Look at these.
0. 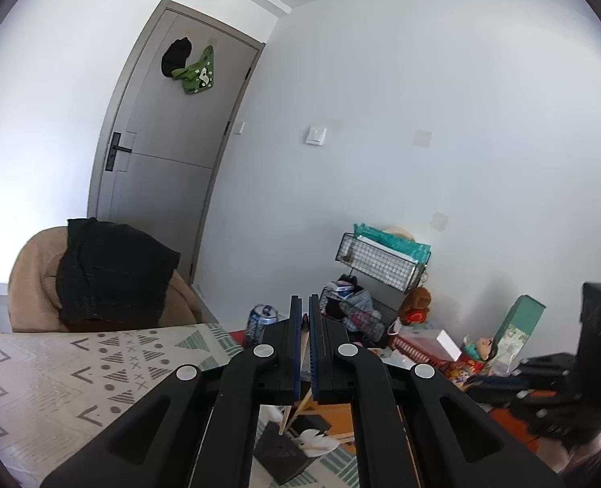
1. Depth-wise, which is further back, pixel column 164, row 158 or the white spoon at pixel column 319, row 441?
Pixel column 164, row 158, it's more distant.
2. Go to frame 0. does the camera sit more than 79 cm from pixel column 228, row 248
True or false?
true
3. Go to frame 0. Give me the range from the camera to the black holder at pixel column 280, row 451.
22.8 cm, roughly.
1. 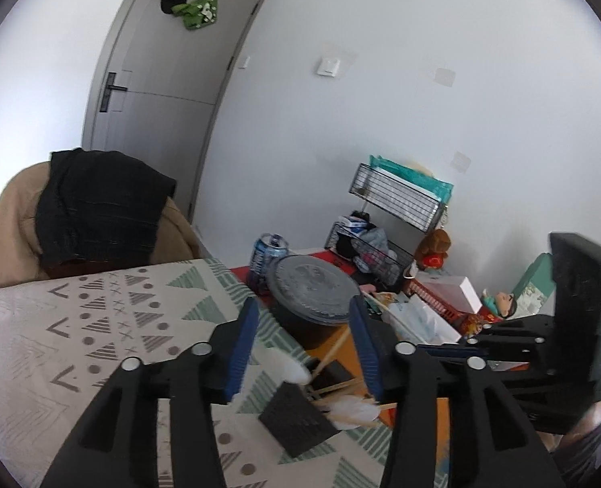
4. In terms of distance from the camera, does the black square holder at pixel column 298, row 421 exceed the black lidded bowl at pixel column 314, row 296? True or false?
false
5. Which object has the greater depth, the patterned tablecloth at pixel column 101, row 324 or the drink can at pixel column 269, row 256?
Looks like the drink can.
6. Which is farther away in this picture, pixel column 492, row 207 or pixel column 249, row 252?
My answer is pixel column 249, row 252.
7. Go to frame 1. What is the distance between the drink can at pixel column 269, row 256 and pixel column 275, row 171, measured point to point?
Looks like 77.9 cm.
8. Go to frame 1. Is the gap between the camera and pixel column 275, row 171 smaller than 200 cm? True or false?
true
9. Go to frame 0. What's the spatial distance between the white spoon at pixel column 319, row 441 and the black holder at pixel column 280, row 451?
approx 6.3 cm
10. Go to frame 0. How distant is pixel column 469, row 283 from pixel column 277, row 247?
About 86.8 cm, straight-line.
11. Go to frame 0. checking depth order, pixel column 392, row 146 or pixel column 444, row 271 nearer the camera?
Looks like pixel column 444, row 271.
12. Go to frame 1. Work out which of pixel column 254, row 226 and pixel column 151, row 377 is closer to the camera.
Closer: pixel column 151, row 377
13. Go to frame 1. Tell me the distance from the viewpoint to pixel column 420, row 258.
Depth: 64.0 cm.
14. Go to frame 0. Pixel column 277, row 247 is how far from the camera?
Depth: 121.2 cm.
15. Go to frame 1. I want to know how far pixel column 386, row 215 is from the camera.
78.3 cm.
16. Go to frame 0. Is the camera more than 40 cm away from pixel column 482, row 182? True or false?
true
